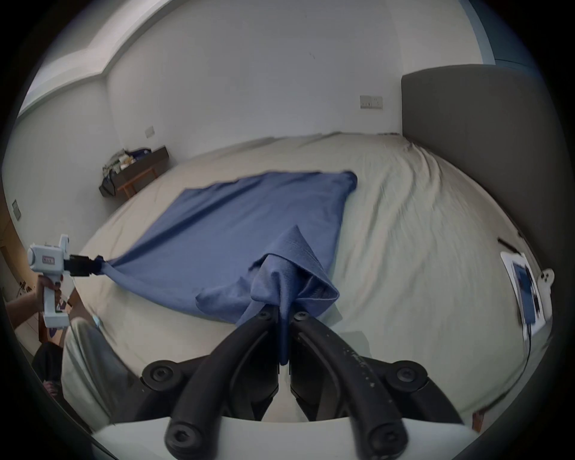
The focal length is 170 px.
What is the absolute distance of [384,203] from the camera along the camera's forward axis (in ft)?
1.18

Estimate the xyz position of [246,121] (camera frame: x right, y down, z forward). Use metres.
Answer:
(-0.334, -0.896, 1.179)

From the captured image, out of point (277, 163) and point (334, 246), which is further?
point (277, 163)

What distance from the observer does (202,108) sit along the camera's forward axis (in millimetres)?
1119

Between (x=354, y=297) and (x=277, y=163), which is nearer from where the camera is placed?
(x=354, y=297)

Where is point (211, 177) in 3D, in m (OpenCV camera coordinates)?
(-0.353, -0.246, 0.716)

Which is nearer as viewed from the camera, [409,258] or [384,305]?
[384,305]

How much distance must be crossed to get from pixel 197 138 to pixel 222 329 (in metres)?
1.69

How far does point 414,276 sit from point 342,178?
318mm

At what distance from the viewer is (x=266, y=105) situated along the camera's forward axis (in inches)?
42.35

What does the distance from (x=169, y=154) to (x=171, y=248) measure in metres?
1.77

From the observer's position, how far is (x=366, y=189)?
1.376 ft

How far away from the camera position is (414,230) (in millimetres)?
279

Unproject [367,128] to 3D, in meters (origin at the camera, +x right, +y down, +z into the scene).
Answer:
(0.610, -0.781, 1.060)

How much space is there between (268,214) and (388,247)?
0.25 m

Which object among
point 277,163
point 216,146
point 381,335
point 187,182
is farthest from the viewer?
point 216,146

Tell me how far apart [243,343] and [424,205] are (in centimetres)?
46.0

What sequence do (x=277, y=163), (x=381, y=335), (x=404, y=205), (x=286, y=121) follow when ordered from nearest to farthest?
(x=381, y=335)
(x=404, y=205)
(x=277, y=163)
(x=286, y=121)

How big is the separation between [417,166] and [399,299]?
0.59m

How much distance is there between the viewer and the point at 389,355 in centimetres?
13.9

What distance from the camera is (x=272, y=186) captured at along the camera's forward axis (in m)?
0.47

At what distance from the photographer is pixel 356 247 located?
27.8 cm

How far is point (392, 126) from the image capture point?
0.99 m
